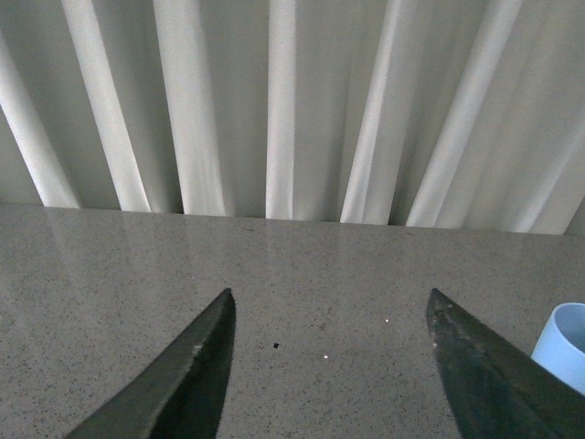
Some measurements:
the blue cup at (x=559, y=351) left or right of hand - Right.
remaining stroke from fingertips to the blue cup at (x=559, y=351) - 5.5 in.
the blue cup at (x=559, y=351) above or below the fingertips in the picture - Below.
